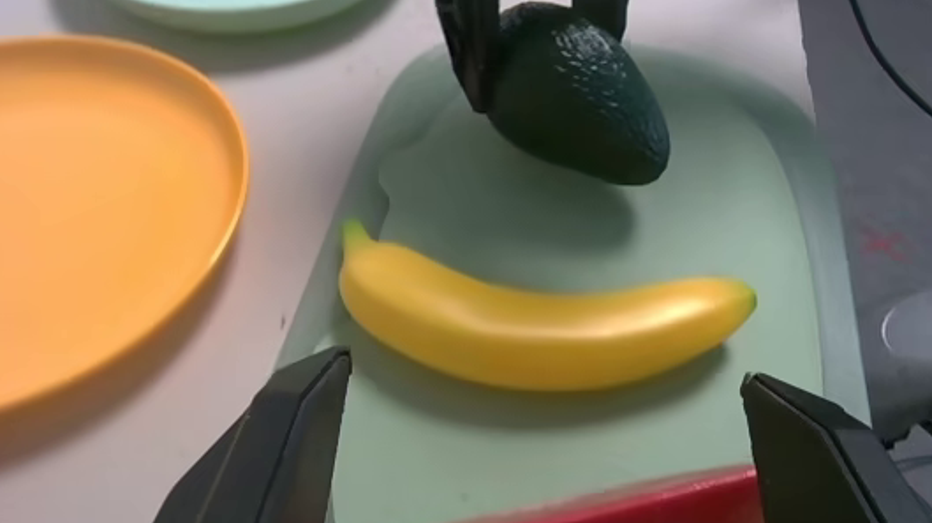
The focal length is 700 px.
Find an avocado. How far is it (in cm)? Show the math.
Pixel: (573, 103)
Edge pixels: (498, 64), (663, 119)
Apparent span = sqrt((663 - 498)**2 + (119 - 64)**2) = 174 px
Actual span ~ 7.0 cm
Depth = focal length * actual span / apparent span = 700 * 7.0 / 174 = 28.2 cm
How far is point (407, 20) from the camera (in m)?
0.370
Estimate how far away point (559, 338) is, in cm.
22.0
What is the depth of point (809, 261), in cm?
28.3
